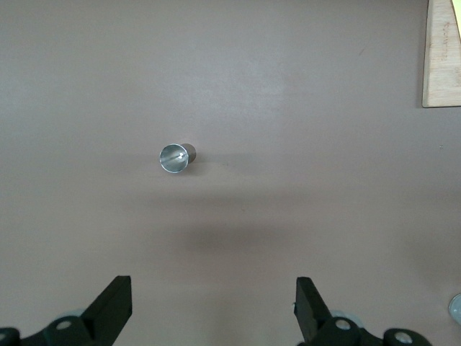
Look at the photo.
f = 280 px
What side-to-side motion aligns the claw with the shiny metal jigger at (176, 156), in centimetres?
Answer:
Approximately 8.5 cm left.
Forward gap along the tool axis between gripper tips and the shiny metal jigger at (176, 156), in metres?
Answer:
Around 0.313 m to go.
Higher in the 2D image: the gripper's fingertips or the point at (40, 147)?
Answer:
In the 2D image, the point at (40, 147) appears higher than the gripper's fingertips.
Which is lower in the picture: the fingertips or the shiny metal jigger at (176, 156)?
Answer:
The fingertips are lower in the picture.
